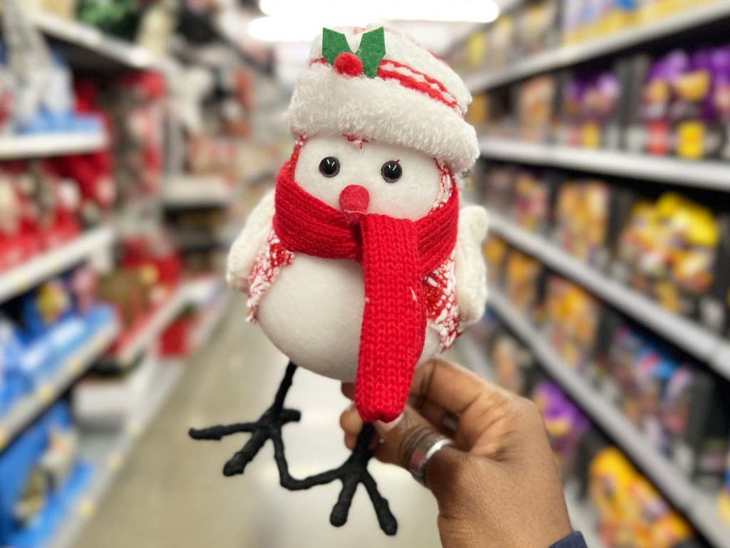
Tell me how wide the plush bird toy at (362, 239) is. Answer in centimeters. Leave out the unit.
9.7
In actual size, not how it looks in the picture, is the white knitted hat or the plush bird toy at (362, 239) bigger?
plush bird toy
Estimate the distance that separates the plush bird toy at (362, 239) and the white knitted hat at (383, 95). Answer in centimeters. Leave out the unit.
5.7
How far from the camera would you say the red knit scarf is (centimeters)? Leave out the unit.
36.5
